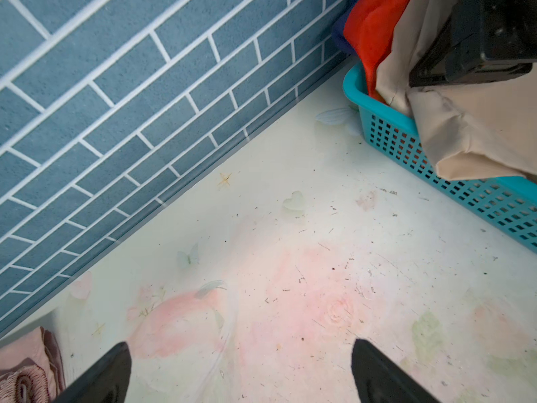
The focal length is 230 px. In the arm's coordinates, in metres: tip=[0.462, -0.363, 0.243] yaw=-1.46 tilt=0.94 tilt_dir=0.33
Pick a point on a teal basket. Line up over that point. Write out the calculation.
Teal basket: at (484, 202)
Spot straight below the gripper: (288, 337)
Gap right in the picture ≈ 0.233 m
Gap up in the picture ≈ 0.127 m
Picture right, in the arm's axes = (cos(yaw), sin(yaw)) = (cos(-1.46), sin(-1.46)) = (0.111, -0.994)
Picture up, in the arm's axes = (-sin(yaw), cos(yaw)) = (0.994, 0.111)
Move = gap right * picture right + gap up * picture up = 0.233 * (0.111, -0.994) + 0.127 * (0.994, 0.111) = (0.152, -0.218) m
Goal = tip + move = (0.462, -0.363) + (0.152, -0.218) = (0.614, -0.581) m
Distance to move = sqrt(0.152^2 + (-0.218)^2) = 0.266 m
Lined up to begin with (within 0.02 m)? 0.266 >= 0.02, so no
